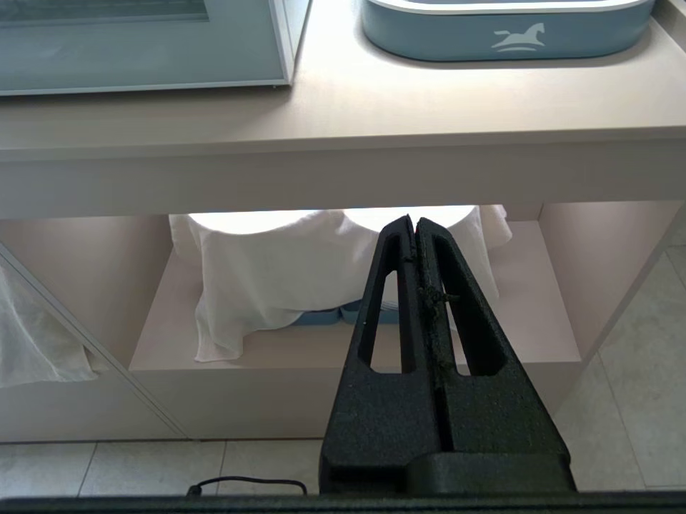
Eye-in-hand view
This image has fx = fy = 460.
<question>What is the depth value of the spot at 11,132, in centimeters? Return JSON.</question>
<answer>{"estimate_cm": 48.5}</answer>
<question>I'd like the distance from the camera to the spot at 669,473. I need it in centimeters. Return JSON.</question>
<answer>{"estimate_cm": 102.5}</answer>
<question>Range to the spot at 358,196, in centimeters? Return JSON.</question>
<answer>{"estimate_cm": 50.3}</answer>
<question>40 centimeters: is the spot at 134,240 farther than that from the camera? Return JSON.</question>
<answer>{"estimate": true}</answer>
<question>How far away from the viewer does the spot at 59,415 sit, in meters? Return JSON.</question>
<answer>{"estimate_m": 1.060}</answer>
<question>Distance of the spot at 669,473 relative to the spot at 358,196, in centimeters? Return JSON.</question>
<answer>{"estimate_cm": 108.2}</answer>
